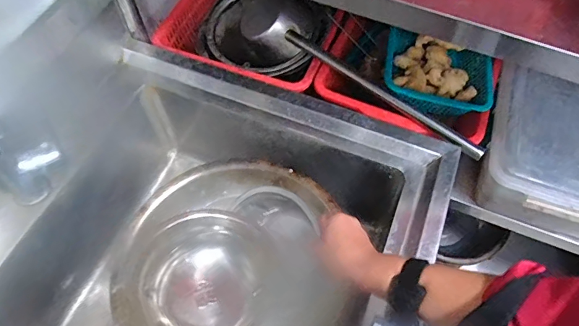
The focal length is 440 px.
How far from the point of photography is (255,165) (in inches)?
32.52

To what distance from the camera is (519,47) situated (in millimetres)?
558

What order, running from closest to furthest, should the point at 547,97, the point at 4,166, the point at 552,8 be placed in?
1. the point at 552,8
2. the point at 4,166
3. the point at 547,97

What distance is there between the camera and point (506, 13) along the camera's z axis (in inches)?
23.24

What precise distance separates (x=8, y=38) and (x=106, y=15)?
18.4 cm

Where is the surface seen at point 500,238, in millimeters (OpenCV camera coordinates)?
(567, 202, 1128)

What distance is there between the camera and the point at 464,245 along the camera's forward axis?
1155 mm

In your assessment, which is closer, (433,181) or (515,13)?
(515,13)

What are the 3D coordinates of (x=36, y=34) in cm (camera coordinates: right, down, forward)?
(-38.5, -19.6, 69.6)

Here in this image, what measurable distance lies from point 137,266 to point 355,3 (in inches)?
21.63

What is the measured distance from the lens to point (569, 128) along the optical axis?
2.579ft

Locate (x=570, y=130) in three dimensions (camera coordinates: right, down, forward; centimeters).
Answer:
(53.5, -6.1, 78.5)

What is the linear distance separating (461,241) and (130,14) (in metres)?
0.968

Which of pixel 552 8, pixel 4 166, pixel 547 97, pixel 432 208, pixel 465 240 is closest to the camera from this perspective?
pixel 552 8

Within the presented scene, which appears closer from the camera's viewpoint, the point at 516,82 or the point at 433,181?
the point at 433,181

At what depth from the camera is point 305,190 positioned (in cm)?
80.1

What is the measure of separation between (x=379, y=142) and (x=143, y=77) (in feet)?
1.500

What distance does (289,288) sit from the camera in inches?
27.06

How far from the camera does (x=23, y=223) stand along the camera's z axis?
723 millimetres

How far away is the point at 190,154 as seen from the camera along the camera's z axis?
1015 millimetres

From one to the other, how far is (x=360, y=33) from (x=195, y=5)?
39.7 cm

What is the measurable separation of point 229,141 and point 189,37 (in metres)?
0.282

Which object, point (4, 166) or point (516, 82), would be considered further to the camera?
point (516, 82)
